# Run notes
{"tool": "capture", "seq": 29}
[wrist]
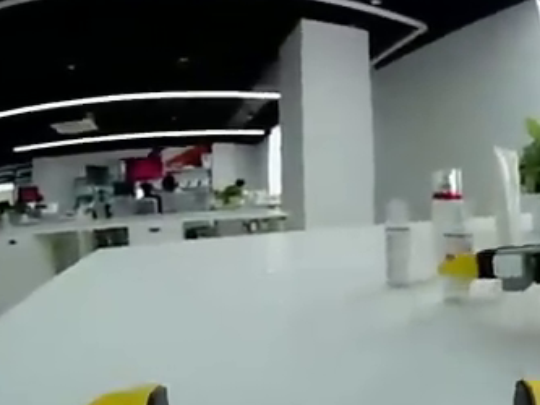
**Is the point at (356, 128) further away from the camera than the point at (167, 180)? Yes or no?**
no

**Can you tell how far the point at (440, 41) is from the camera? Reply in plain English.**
The point at (440, 41) sits about 290cm away.

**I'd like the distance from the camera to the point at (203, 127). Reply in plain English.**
561cm.

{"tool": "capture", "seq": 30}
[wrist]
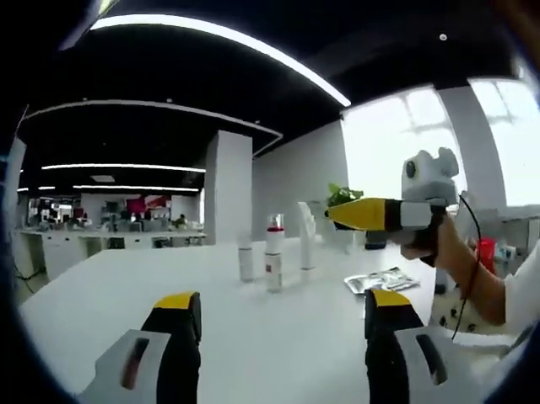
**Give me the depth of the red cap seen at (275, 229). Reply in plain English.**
Estimated at 47cm.

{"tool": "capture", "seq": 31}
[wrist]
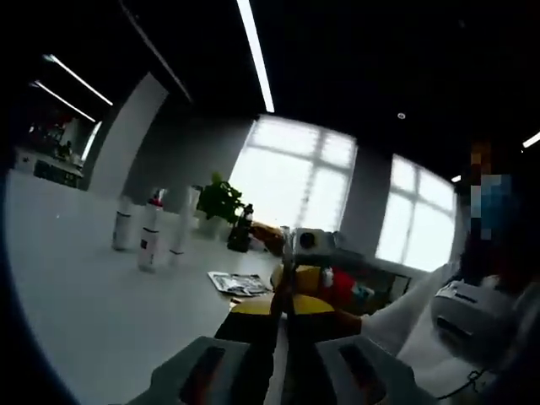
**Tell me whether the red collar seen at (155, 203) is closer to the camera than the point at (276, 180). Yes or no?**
yes

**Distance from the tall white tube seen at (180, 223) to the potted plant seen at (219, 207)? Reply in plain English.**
Around 68cm.

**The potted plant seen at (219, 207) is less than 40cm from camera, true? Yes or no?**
no

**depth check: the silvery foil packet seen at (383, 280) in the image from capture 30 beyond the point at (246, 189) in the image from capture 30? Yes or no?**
no

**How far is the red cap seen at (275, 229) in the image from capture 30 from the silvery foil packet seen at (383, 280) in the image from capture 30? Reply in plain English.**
Best guess: 30cm.

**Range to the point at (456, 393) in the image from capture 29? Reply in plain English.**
It's 18cm away.

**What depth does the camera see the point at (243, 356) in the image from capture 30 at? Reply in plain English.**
Estimated at 14cm.

